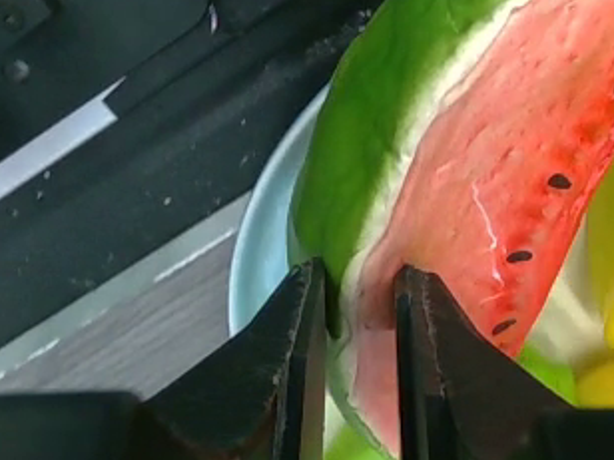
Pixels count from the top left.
Please compute the straight-line distance between the spot at (16,331) and the watermelon slice at (541,98). Use cm.
=> 18.1 centimeters
Please compute the straight-line distance between the spot at (208,148) and the spot at (22,210). Use cm.
=> 5.8 centimeters
Please compute the straight-line distance between the spot at (593,337) and the spot at (411,38). Use cm.
=> 13.6 centimeters
Please compute the straight-line distance between the spot at (537,459) and the spot at (353,118). Use cm.
=> 10.0 centimeters
Which of the spot at (353,118) and the spot at (537,459) is at the greater distance from the camera?
=> the spot at (353,118)
What's the distance to the watermelon slice at (541,98) from the camera position? Use cm.
=> 13.6 centimeters
I'd like the distance from the camera to the spot at (22,210). Use cm.
=> 23.5 centimeters
Does the spot at (593,337) appear deeper in the image than the spot at (411,38)?
=> yes
